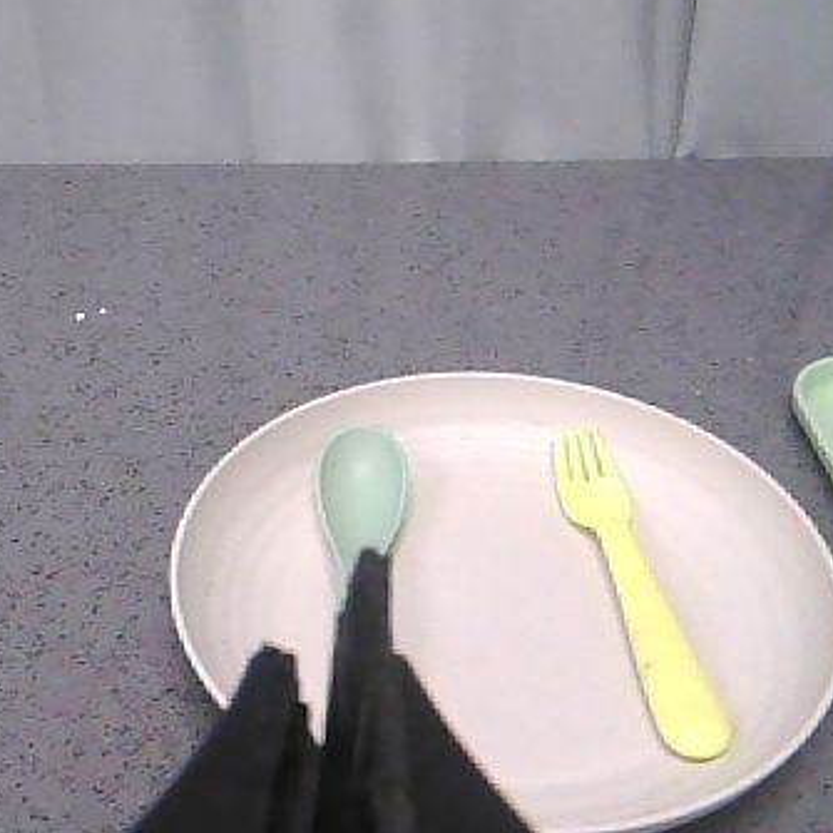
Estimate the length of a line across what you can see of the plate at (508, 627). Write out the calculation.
Physical size ≈ 22.0 cm
Opposite edges: (219, 464), (821, 715)
Size in the image = √((821 - 219)² + (715 - 464)²) = 652 px
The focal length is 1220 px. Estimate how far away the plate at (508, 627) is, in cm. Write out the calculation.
Distance = focal length × physical size / size in the image = 1220 × 22.0 / 652 = 41.2 cm
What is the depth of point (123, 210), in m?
0.698
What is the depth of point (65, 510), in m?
0.483
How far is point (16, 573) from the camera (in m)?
0.454
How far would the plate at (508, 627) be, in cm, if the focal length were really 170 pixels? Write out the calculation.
Distance = focal length × physical size / size in the image = 170 × 22.0 / 652 = 5.7 cm
